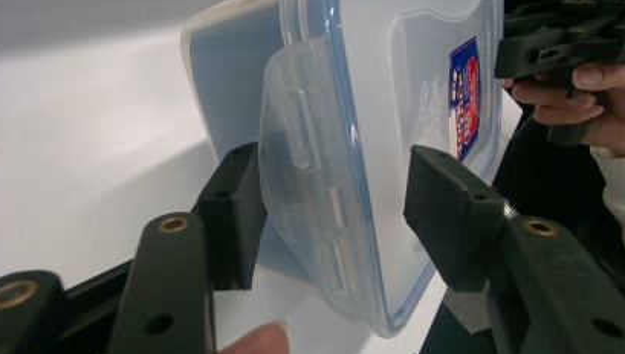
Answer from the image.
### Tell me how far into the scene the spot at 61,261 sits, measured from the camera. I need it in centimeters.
11.8cm.

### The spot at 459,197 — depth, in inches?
3.1in.

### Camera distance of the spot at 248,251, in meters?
0.085m.

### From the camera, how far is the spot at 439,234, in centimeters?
8.9cm.

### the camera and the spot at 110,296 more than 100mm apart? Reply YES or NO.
NO.

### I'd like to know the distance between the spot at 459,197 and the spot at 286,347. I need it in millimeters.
108mm.

